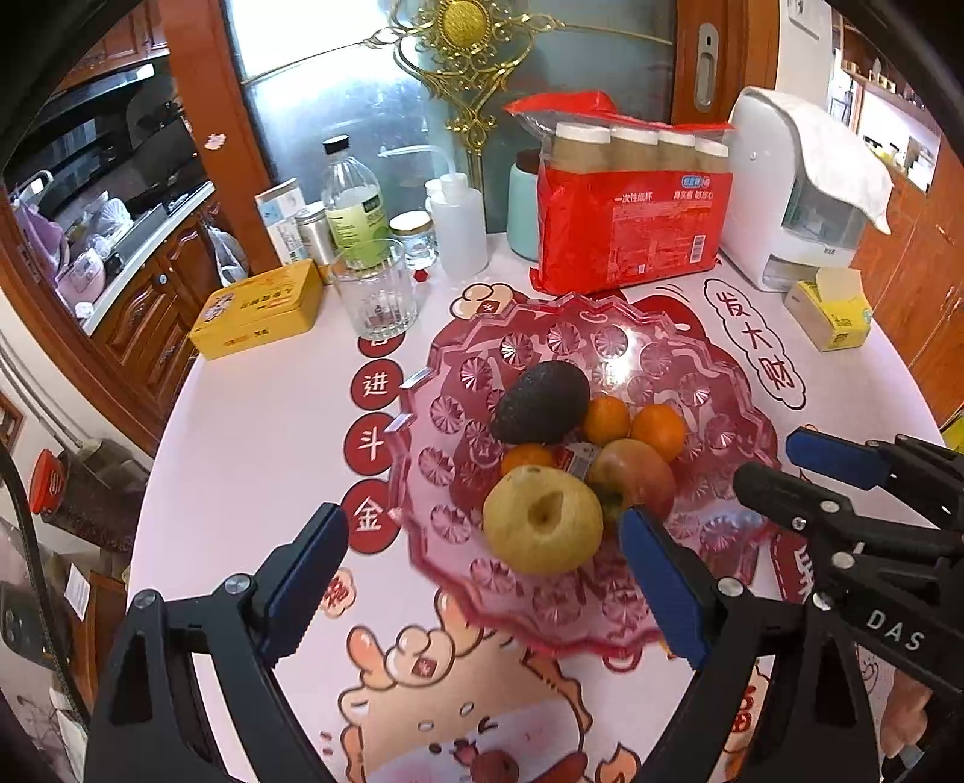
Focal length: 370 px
Question: At a 16 cm opening, is the dark avocado @ (547,400) narrow enough for the gripper fingers? True or false?
Answer: true

Question: If someone dragged the yellow box @ (272,305) to the dark avocado @ (547,400), would that drag bring the object closer to the camera or farther from it?
Answer: closer

Question: which direction does the dark avocado @ (547,400) need to be dragged to reach the yellow box @ (272,305), right or left?
Answer: left

Question: Which way, right or left, should the white appliance @ (775,235) be shifted to be centred horizontally in the image?
Answer: left

